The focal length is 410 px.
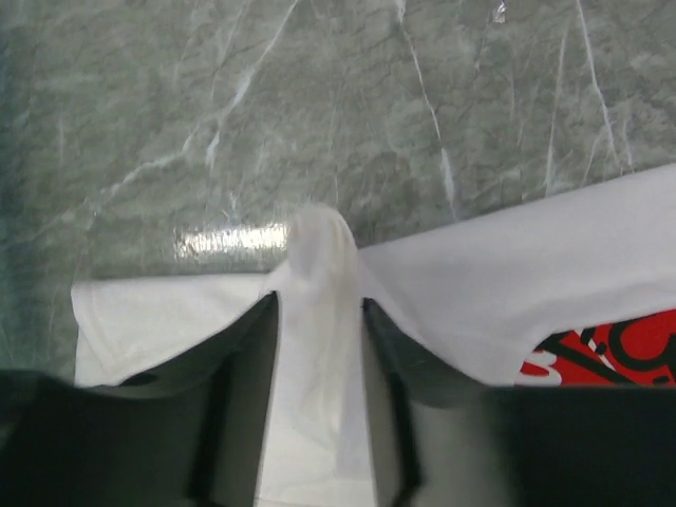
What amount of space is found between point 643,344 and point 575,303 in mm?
52

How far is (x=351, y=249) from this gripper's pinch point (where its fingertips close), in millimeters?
98

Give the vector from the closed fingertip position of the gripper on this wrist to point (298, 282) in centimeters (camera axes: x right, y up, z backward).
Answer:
(-1.6, 0.3, -8.8)

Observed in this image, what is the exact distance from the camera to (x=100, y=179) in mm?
255

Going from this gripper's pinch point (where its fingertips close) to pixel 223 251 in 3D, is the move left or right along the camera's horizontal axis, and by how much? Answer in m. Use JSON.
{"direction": "left", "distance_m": 0.064}

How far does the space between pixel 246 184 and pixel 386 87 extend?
4.02 inches

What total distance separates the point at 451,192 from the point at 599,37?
0.408 ft

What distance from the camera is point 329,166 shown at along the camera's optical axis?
250 mm

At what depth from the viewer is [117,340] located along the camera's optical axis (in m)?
0.240

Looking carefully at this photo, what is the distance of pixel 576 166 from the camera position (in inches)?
9.63

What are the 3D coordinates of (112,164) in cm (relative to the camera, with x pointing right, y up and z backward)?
(-13.9, 5.7, -25.4)

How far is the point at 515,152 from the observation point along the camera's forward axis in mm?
245

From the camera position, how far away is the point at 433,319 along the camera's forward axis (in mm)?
244

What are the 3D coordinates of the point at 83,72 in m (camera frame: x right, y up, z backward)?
(-0.155, 0.113, -0.252)

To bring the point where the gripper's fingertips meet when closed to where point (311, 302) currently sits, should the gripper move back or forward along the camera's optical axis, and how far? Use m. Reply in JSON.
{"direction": "forward", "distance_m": 0.088}

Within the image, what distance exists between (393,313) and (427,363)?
15.7cm

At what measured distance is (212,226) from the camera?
0.835ft

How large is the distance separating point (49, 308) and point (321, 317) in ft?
0.579

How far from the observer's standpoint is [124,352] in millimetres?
242

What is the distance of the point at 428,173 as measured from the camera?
9.77 inches

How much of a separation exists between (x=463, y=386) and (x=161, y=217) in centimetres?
22.9

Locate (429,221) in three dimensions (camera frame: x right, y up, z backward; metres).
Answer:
(0.056, 0.021, -0.249)
